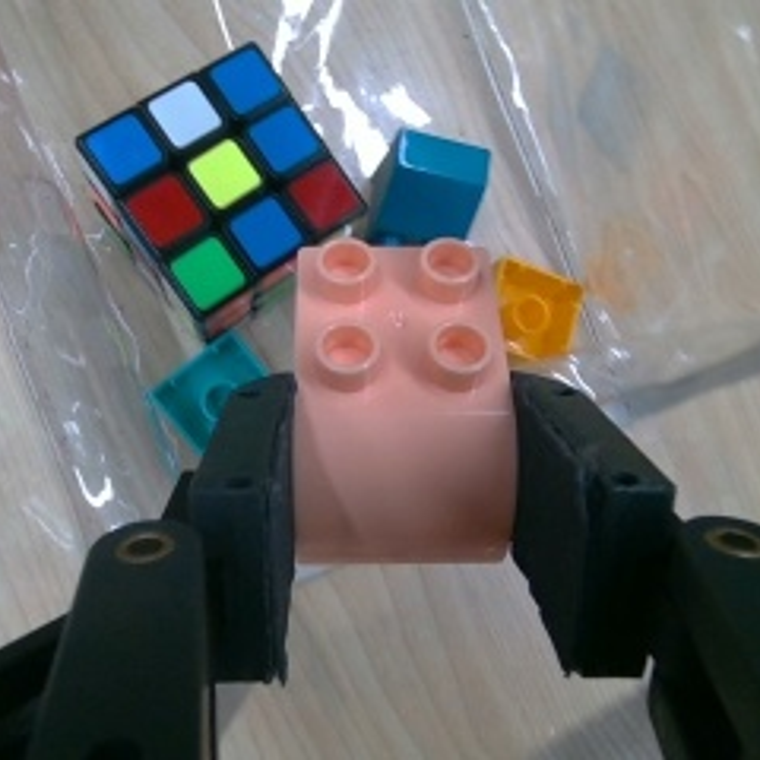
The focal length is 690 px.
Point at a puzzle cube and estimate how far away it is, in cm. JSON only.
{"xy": [220, 178], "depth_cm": 17.8}
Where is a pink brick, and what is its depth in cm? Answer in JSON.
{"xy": [403, 416], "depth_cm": 8.5}
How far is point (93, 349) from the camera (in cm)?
22.2
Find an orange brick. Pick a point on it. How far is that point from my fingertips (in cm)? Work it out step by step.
Where the fingertips would meet: pixel (398, 420), depth ~ 11.2 cm
Orange brick: pixel (536, 308), depth ~ 23.5 cm
Ahead = object depth - fingertip depth = 23.5 - 11.2 = 12.3 cm
Right of the fingertips ~ 5.7 cm
Down from the fingertips ~ -3.1 cm
Straight-line distance = sqrt(ahead**2 + right**2 + down**2) = sqrt(12.3**2 + 5.7**2 + (-3.1)**2) = 13.9 cm
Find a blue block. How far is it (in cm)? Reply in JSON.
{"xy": [429, 188], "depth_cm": 22.2}
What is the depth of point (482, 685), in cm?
24.1
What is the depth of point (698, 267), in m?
0.277
